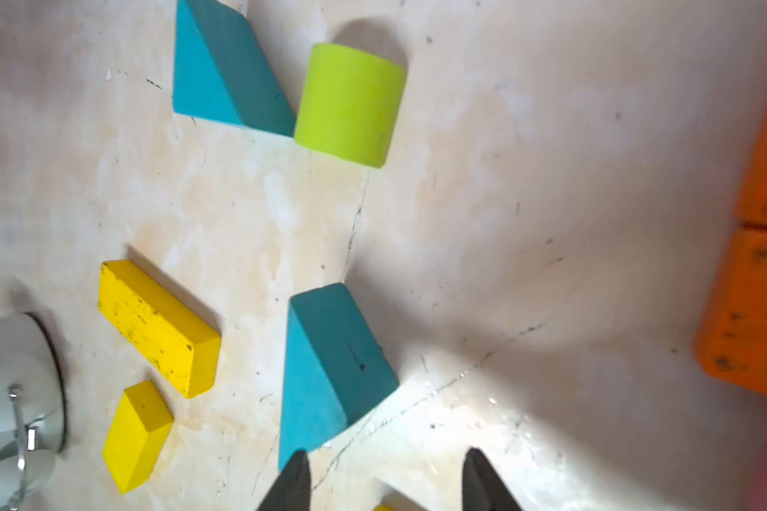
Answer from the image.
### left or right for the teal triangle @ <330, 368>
left

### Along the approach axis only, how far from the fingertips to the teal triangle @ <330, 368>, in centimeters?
approximately 2.5 cm

